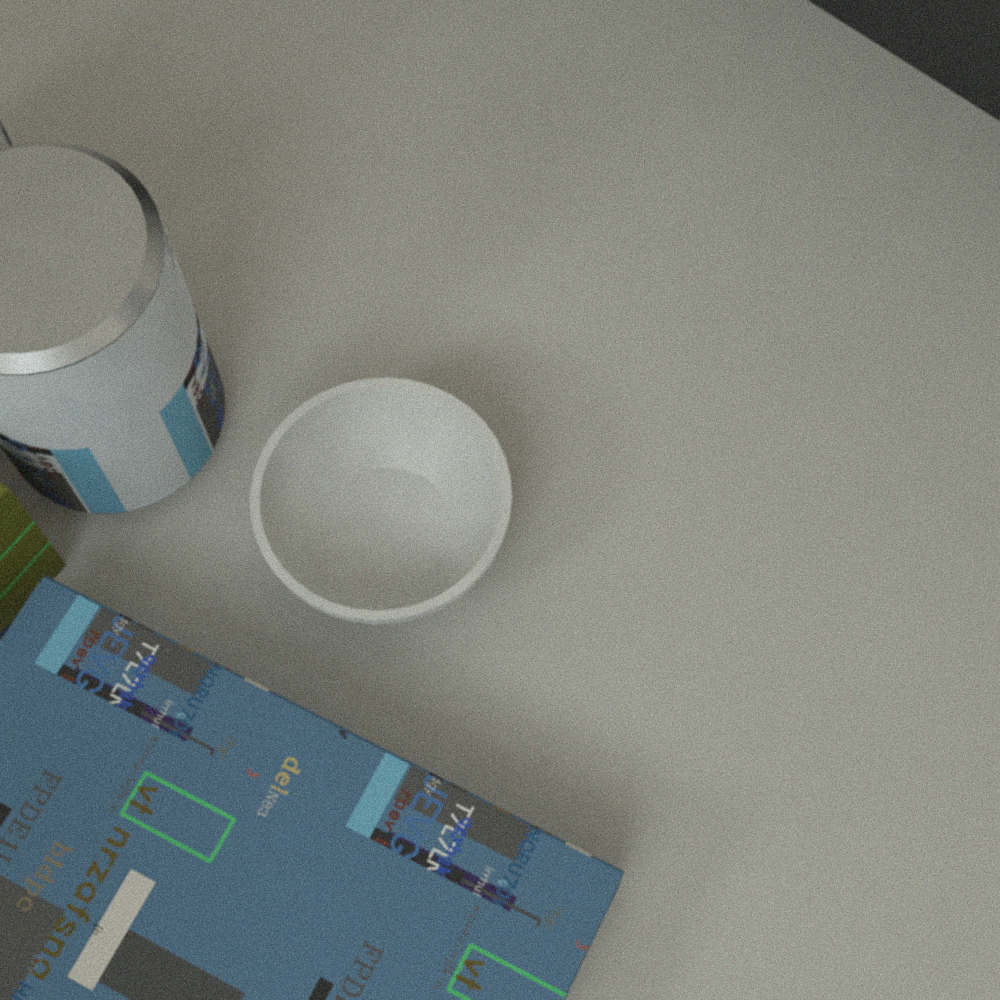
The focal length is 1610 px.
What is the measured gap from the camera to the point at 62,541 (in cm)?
52.8

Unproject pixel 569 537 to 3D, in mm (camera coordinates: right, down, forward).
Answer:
(23, 12, 527)

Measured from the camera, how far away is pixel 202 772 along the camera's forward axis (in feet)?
1.528

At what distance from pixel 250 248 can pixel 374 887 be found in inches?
9.26

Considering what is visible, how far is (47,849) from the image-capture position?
45.8 cm

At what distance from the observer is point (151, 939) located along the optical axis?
44.8 centimetres

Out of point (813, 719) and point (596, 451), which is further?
point (596, 451)

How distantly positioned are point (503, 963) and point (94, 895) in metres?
0.116

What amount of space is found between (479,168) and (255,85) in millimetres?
91

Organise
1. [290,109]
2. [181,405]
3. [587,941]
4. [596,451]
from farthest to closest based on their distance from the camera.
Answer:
[290,109], [596,451], [181,405], [587,941]

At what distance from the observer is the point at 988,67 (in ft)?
1.870

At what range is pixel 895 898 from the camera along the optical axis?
1.584ft

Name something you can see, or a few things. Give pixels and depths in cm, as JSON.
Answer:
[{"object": "bowl", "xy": [381, 500], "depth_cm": 52.8}]

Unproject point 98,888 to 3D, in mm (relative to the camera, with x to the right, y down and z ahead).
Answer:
(-113, 109, 454)

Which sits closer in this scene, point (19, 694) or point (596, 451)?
point (19, 694)

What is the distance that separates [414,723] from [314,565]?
60 millimetres

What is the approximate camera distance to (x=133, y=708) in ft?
1.552

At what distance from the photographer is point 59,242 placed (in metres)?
0.443
